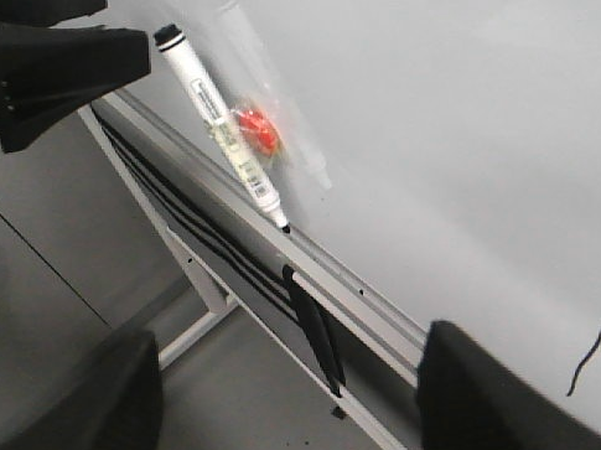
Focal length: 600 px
The 3D distance between the surface at (244, 20) and the surface at (254, 234) comes to 28.2 cm.
The surface at (244, 20) lies at roughly 26.4 cm from the camera.
Between the surface at (76, 335) and the surface at (327, 260), the one lying at greater depth is the surface at (76, 335).
The segment joining the surface at (86, 346) and the surface at (327, 260) has a length of 100.8 cm.
The actual distance between the surface at (79, 316) and the surface at (39, 10) is close to 98.6 cm.
From the lens, the surface at (254, 234) is about 52.8 cm away.
The estimated depth of the surface at (39, 10) from the camera is 30.8 cm.
The camera sees the surface at (79, 316) at a depth of 120.1 cm.
